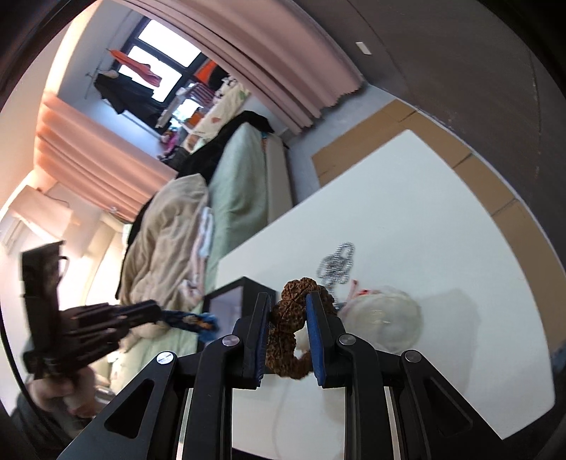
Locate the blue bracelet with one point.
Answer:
(192,322)

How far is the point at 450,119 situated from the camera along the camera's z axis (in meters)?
0.590

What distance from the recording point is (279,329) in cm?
11.8

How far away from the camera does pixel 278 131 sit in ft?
5.151

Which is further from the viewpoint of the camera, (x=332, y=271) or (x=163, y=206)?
(x=163, y=206)

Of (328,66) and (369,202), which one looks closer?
(369,202)

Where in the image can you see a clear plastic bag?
[385,314]

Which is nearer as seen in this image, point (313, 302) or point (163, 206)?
point (313, 302)

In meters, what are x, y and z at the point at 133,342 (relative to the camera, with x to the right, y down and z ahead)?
(-0.751, 0.487, 0.800)

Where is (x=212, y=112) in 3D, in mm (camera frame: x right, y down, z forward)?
(-597, -1060, 1466)

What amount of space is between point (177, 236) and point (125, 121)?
257.0 centimetres

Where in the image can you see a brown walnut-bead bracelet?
(288,318)

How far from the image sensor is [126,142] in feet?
4.735

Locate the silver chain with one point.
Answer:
(336,264)

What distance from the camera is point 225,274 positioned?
43.2 cm

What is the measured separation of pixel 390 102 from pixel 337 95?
468 mm

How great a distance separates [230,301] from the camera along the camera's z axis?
0.274 metres

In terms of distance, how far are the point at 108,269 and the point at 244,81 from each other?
7.275 ft

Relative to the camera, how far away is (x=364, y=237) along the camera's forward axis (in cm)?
24.1

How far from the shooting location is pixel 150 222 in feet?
2.376

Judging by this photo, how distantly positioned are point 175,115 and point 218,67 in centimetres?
57.6
